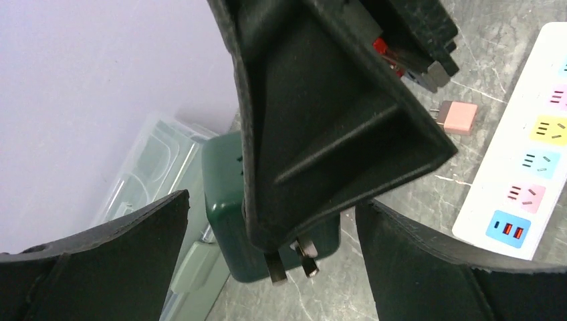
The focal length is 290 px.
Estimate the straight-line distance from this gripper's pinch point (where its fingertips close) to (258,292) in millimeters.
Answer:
438

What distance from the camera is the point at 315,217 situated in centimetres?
10.3

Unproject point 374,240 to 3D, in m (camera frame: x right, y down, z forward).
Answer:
(0.037, 0.031, 0.116)

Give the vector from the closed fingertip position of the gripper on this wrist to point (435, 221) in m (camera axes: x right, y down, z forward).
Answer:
(0.217, 0.065, 0.247)

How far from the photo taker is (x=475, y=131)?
403 millimetres

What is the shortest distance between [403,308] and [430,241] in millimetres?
23

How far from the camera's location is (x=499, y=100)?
15.67 inches

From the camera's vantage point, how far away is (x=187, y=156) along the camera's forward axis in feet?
1.404

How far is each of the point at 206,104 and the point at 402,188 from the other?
465 mm

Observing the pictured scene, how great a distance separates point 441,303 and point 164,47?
2.078ft

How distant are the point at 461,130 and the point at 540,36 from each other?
0.147 m

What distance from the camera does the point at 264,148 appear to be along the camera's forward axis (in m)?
0.089

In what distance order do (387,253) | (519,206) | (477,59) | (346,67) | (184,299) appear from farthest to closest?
(184,299), (477,59), (519,206), (387,253), (346,67)

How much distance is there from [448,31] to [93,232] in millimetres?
123

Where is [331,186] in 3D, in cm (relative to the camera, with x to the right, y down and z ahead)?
(1.6, 0.8, 9.6)

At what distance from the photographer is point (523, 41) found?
40.4 centimetres

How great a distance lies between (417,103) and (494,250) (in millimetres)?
347

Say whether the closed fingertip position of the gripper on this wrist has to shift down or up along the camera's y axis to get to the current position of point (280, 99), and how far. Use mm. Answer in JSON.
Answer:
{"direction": "up", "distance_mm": 35}

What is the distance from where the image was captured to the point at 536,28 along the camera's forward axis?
0.400 metres

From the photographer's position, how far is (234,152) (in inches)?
5.75

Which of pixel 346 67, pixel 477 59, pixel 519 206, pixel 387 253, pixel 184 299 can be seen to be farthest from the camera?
pixel 184 299

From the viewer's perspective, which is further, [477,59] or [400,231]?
[477,59]

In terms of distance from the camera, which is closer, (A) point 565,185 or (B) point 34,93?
(A) point 565,185

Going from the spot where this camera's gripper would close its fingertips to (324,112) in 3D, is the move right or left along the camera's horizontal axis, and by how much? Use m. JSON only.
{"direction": "right", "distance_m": 0.018}

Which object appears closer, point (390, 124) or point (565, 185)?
point (390, 124)

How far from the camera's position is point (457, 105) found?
0.403 m

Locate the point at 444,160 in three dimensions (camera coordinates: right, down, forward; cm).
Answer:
(4.5, 0.0, 7.9)
